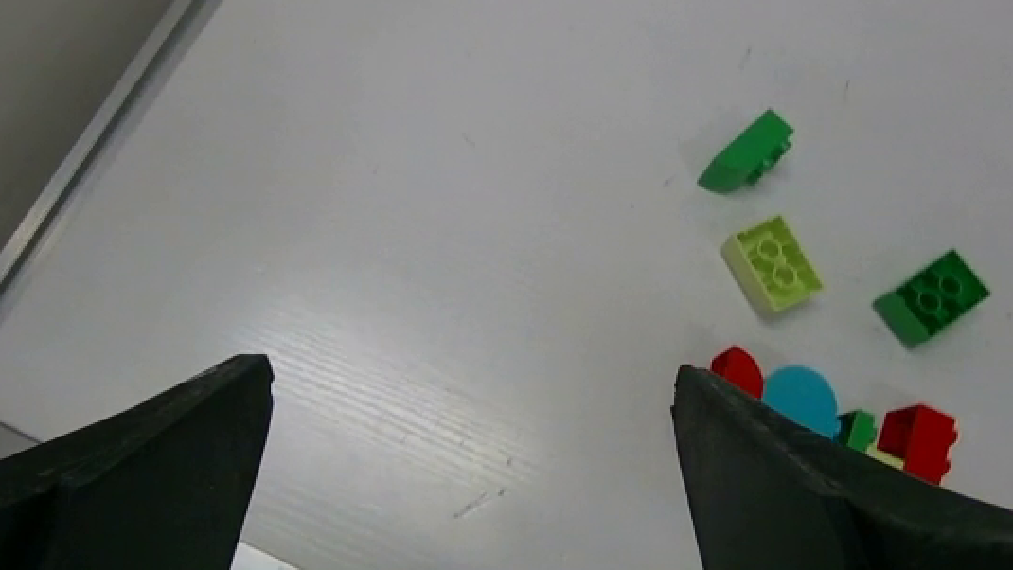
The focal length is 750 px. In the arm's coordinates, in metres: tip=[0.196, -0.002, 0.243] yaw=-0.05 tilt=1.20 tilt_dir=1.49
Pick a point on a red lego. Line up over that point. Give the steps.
Red lego: at (917, 434)
Going straight down, the gripper lands at: (450, 477)
Offset right in the picture ~ 0.228 m
Offset up in the picture ~ 0.020 m
Picture right, in the arm's axes = (cos(yaw), sin(yaw)) = (cos(-0.05), sin(-0.05)) = (0.999, -0.050)
Picture up, in the arm's axes = (-sin(yaw), cos(yaw)) = (0.050, 0.999)
Move = offset right * picture right + offset up * picture up = 0.228 * (0.999, -0.050) + 0.020 * (0.050, 0.999) = (0.229, 0.009) m
New position = tip + move = (0.196, -0.002) + (0.229, 0.009) = (0.425, 0.007) m
Length of the move = sqrt(0.229**2 + 0.009**2) = 0.229 m
Lined up before moving (within 0.02 m)? 0.229 >= 0.02, so no
